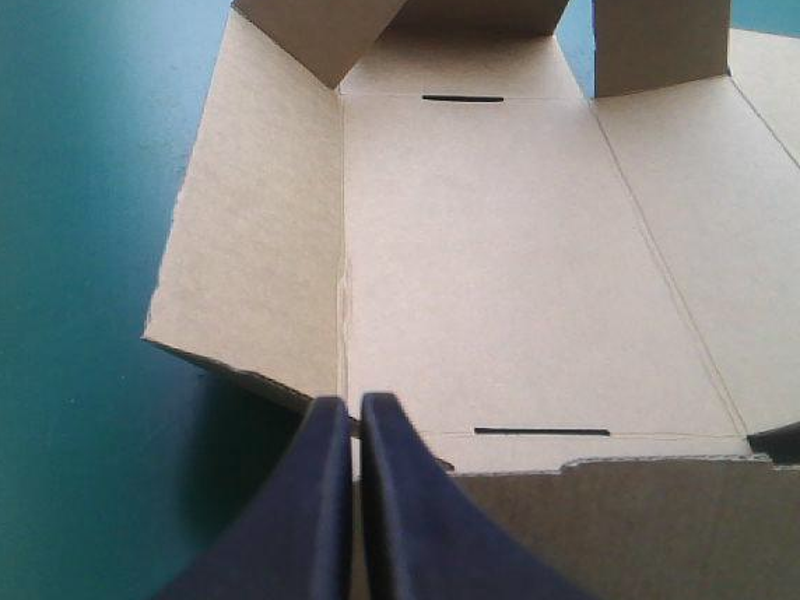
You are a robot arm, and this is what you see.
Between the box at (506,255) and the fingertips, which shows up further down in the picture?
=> In the picture, the fingertips appear further down.
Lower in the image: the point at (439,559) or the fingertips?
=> The point at (439,559) is lower in the image.
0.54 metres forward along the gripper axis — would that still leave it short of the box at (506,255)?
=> no
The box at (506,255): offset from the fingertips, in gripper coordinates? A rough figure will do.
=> Move 0.09 metres right, 0.06 metres down and 0.27 metres forward.
